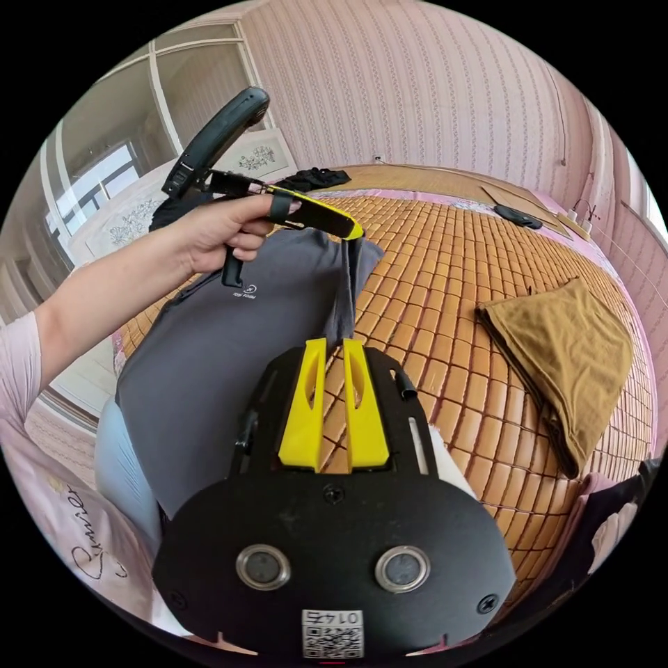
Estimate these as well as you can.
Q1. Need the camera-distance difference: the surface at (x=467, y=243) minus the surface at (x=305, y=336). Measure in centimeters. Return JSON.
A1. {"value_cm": 6.5}

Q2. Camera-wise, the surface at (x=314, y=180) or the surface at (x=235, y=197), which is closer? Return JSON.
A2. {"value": "surface at (x=235, y=197)"}

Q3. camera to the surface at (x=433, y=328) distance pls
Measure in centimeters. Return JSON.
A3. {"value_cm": 20.6}

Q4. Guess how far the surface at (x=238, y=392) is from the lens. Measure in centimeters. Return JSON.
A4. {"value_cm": 20.2}

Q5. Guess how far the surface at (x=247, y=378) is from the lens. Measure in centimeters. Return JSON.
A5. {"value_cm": 21.0}

